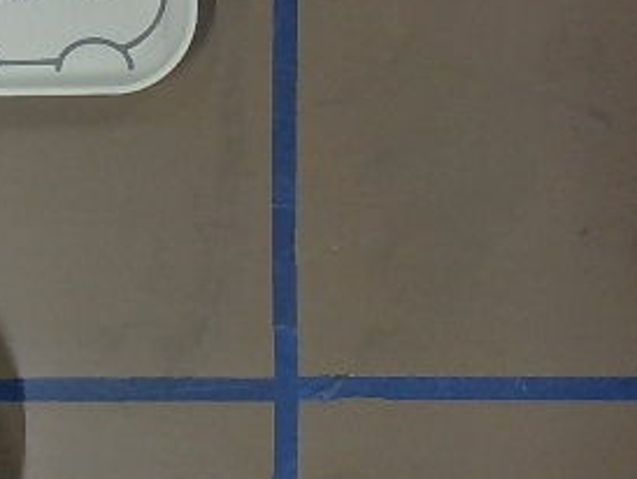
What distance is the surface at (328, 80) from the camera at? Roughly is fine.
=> Approximately 451 millimeters.
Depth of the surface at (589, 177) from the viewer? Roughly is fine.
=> Approximately 463 millimeters.
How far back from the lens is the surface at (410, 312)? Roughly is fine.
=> Approximately 459 millimeters.
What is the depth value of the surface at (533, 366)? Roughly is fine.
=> Approximately 465 millimeters.
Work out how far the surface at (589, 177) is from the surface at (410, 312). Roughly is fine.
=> Approximately 93 millimeters.
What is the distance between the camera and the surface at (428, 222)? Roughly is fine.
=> Approximately 458 millimeters.
